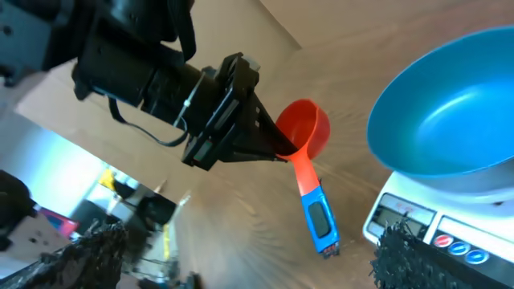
- From the camera's own point of view, is the white scale located at [464, 225] toward its right or left?
A. right
B. left
- A.
- If this image were displayed mirrored, would the part of the white scale located at [464, 225] show up on the right or left half?
A. right
B. left
- B.
